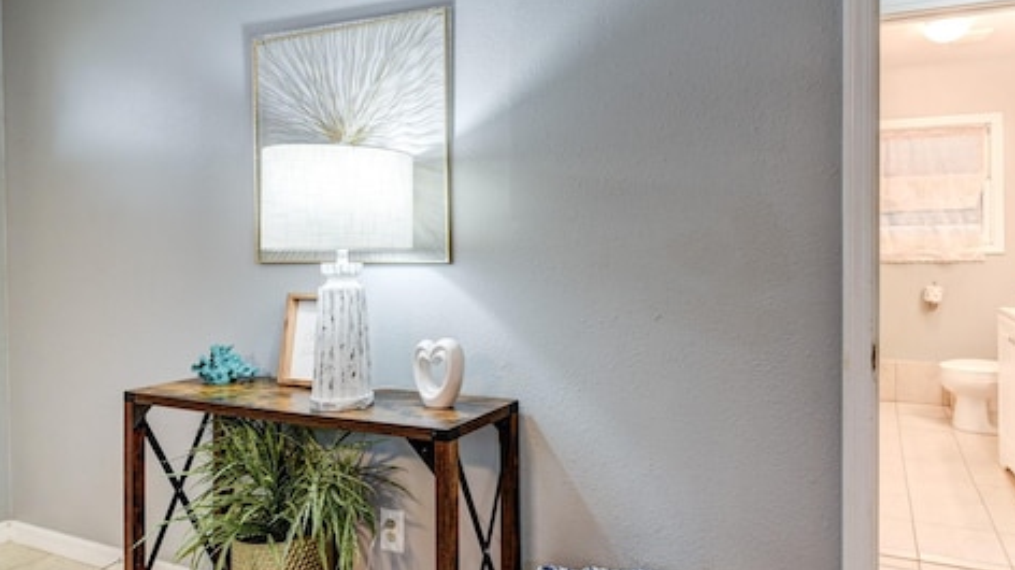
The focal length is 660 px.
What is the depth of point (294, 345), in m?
1.898
